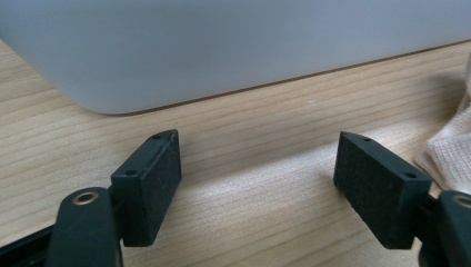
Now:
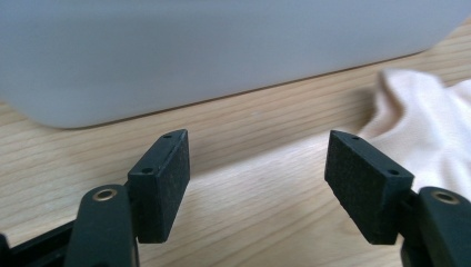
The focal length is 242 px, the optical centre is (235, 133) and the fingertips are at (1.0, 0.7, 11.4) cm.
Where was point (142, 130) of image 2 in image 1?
[188, 118]
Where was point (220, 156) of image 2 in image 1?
[274, 148]
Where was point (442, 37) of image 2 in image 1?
out of view
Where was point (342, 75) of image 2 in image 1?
[415, 57]
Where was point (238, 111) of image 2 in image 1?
[292, 99]
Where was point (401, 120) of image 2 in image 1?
out of view
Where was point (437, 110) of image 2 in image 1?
out of view
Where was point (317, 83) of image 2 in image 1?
[384, 68]
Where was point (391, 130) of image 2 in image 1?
out of view
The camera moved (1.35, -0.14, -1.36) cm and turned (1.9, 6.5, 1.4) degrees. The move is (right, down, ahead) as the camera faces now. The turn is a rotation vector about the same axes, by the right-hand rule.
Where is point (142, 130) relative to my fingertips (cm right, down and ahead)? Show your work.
Match in image 1: (188, 118)
Lens distortion: small
Without the rotation = (188, 118) rotated by (-1.9, -6.5, -1.4) degrees = (159, 127)
Parallax in x = 159 − 142 = 17 px
Pixels from centre = 159 − 235 = -76 px
Depth = (focal length × move right − pixels from centre × move ahead) ÷ parallax = (242 × 1.35 − (-76) × (-1.36)) ÷ 17 = (326.7 − 103.36) ÷ 17 = 223.34 ÷ 17 = 13.1 cm
Right of the camera = (x − centre x) × depth ÷ focal length = (142 − 235) × 13.1 ÷ 242 = -5.0 cm
Down from the camera = (y − centre y) × depth ÷ focal length = (130 − 133) × 13.1 ÷ 242 = -0.2 cm
Offset = (right, down, depth) − fingertips = (-5.0, -0.2, 13.1) − (1.0, 0.7, 11.4) = (-6.0, -0.9, 1.7) cm
Between the fingers? no
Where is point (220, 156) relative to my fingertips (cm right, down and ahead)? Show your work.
Match in image 1: (274, 148)
Lens distortion: small
Without the rotation = (274, 148) rotated by (-1.9, -6.5, -1.4) degrees = (247, 155)
Parallax in x = 247 − 220 = 27 px
Pixels from centre = 247 − 235 = 12 px
Depth = (focal length × move right − pixels from centre × move ahead) ÷ parallax = (242 × 1.35 − 12 × (-1.36)) ÷ 27 = (326.7 − (-16.32)) ÷ 27 = 343.02 ÷ 27 = 12.7 cm
Right of the camera = (x − centre x) × depth ÷ focal length = (220 − 235) × 12.7 ÷ 242 = -0.8 cm
Down from the camera = (y − centre y) × depth ÷ focal length = (156 − 133) × 12.7 ÷ 242 = 1.2 cm
Offset = (right, down, depth) − fingertips = (-0.8, 1.2, 12.7) − (1.0, 0.7, 11.4) = (-1.8, 0.5, 1.3) cm
Between the fingers? maybe
